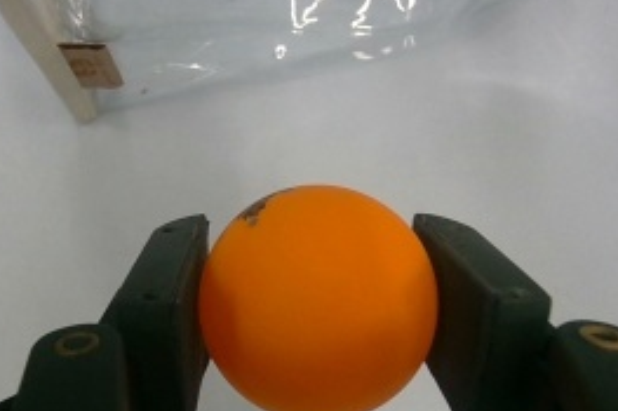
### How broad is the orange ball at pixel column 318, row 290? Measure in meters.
Probably around 0.042 m.

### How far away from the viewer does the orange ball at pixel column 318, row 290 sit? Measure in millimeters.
Close to 84 mm.

